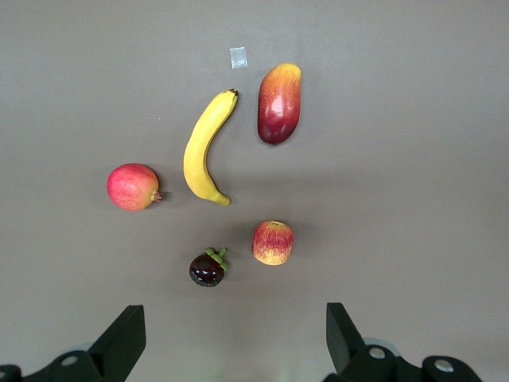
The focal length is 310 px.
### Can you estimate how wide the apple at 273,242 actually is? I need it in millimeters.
I'd estimate 68 mm.

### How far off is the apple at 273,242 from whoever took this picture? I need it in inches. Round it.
About 20 in.

